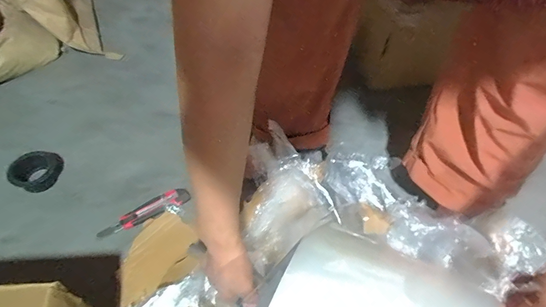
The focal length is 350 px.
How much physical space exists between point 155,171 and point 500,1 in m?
0.70

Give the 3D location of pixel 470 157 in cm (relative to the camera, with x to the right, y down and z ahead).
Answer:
(30.9, 0.6, 54.7)

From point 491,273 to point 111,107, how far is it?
3.014 ft

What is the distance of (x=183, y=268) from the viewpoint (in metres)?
0.63

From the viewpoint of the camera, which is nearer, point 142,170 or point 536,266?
point 536,266

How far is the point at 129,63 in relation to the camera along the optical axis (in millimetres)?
1067

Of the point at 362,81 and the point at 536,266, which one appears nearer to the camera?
the point at 536,266

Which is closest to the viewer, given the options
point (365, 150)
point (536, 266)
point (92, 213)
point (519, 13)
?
point (519, 13)

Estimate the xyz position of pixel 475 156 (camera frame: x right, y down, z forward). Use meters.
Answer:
(0.314, 0.004, 0.544)

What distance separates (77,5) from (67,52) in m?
0.15

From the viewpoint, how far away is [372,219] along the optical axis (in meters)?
0.67

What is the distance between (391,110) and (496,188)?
0.41 meters

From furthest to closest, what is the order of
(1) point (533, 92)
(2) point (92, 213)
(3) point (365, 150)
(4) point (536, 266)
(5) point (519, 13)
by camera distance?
(3) point (365, 150) > (2) point (92, 213) > (4) point (536, 266) > (1) point (533, 92) > (5) point (519, 13)

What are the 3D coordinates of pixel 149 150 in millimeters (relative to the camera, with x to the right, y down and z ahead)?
(-293, -6, 831)

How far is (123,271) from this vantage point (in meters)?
0.66

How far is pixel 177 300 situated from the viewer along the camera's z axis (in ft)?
1.77

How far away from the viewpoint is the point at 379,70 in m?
0.87

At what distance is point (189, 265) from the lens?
0.64 metres

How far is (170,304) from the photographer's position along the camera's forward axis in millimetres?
541

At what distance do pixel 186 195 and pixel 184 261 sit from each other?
0.486 feet

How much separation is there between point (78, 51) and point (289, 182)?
839 millimetres

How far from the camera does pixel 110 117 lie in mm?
915

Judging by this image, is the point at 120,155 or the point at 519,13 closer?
the point at 519,13
